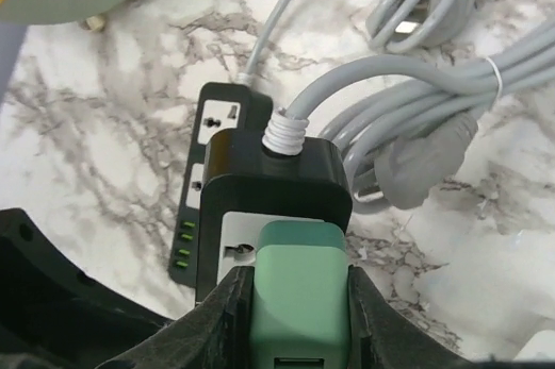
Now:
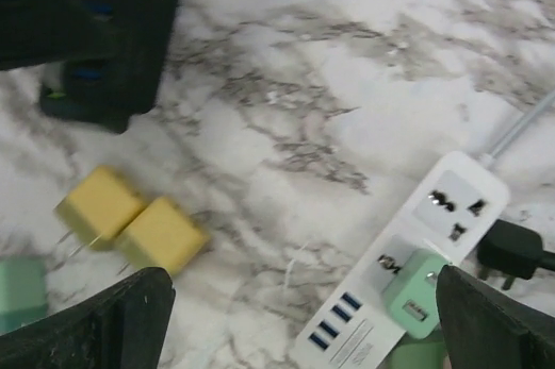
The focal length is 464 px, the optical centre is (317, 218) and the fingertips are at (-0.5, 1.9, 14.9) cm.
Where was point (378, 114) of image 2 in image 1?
[471, 271]
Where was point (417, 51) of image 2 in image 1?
[509, 202]
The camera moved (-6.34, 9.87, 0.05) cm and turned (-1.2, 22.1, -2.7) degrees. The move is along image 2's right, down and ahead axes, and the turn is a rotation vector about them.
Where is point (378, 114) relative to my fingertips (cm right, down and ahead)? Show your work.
Same point in image 1: (471, 271)
Lens distortion: small
Corrected for the turn = (471, 271) rotated by (1.2, -22.1, 2.7) degrees = (284, 261)
Shift in y = 261 − 114 = 147 px
Pixels from centre = 261 − 218 = 43 px
Depth = (focal length × move down − pixels from centre × move ahead) / shift = (464 × 9.87 − 43 × 0.05) / 147 = (4579.68 − 2.15) / 147 = 4577.53 / 147 = 31.1 cm
Right of the camera = (x − centre x) × depth / focal length = (378 − 317) × 31.1 / 464 = 4.1 cm
Down from the camera = (y − centre y) × depth / focal length = (114 − 218) × 31.1 / 464 = -7.0 cm
Offset = (right, down, depth) − fingertips = (4.1, -7.0, 31.1) − (-0.5, 1.9, 14.9) = (4.6, -8.9, 16.2) cm
Would closing now pinch that exact spot? no
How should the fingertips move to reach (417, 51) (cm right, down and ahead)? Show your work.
Same point in image 1: (509, 202)
Lens distortion: small
Corrected for the turn = (509, 202) rotated by (1.2, -22.1, 2.7) degrees = (321, 198)
Shift in y = 198 − 51 = 147 px
Pixels from centre = 198 − 218 = -20 px
Depth = (focal length × move down − pixels from centre × move ahead) / shift = (464 × 9.87 − (-20) × 0.05) / 147 = (4579.68 − (-1)) / 147 = 4580.68 / 147 = 31.2 cm
Right of the camera = (x − centre x) × depth / focal length = (417 − 317) × 31.2 / 464 = 6.7 cm
Down from the camera = (y − centre y) × depth / focal length = (51 − 218) × 31.2 / 464 = -11.2 cm
Offset = (right, down, depth) − fingertips = (6.7, -11.2, 31.2) − (-0.5, 1.9, 14.9) = (7.2, -13.1, 16.3) cm
Would closing now pinch that exact spot? no
